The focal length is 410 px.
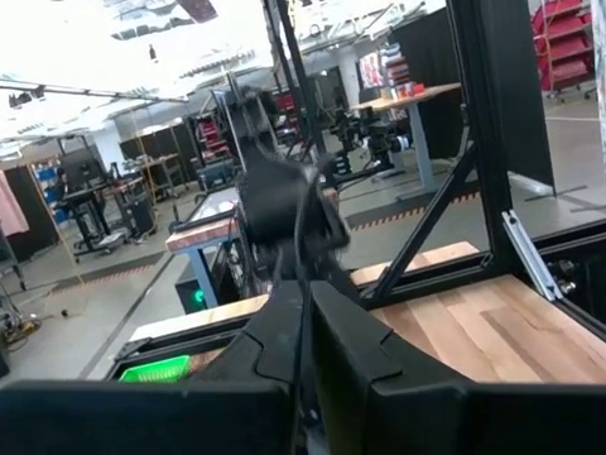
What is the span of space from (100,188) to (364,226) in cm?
359.9

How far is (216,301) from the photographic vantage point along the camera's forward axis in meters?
1.85

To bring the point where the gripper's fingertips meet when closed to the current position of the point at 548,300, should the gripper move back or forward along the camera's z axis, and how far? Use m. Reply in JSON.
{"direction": "forward", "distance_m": 0.519}

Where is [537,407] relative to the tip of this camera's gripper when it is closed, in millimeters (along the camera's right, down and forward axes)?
(19, -4, -73)

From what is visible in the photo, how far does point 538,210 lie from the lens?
3.08 metres

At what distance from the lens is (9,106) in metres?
4.60

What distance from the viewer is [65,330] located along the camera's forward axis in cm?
337.1

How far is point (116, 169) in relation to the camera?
527.0cm

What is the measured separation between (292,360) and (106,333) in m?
3.52

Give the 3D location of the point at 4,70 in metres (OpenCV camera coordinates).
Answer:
(-3.239, -1.707, 4.159)

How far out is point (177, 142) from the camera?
17.495 ft

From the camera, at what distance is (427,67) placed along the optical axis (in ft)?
13.04

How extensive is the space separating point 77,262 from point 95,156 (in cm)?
149.5

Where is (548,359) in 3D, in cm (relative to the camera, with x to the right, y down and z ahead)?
(29.6, 16.0, 51.5)

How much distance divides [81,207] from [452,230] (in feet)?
15.49

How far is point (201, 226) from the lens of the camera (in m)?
1.82

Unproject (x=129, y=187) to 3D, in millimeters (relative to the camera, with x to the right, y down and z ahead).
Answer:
(-2349, -536, 5348)

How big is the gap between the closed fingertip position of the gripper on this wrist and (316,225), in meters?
0.23

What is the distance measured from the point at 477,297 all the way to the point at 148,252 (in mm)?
4878

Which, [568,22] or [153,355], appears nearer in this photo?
[153,355]

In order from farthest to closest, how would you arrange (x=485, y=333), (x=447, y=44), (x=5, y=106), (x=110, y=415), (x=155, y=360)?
(x=5, y=106)
(x=447, y=44)
(x=155, y=360)
(x=485, y=333)
(x=110, y=415)

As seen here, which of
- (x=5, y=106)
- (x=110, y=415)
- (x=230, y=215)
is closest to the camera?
(x=110, y=415)

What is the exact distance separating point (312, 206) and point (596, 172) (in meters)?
3.92

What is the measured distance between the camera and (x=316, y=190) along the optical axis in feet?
1.16

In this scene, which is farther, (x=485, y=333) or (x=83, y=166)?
(x=83, y=166)

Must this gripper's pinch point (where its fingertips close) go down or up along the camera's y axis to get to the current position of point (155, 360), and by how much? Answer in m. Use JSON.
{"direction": "down", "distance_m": 0.230}

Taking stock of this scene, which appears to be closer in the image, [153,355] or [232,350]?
[232,350]
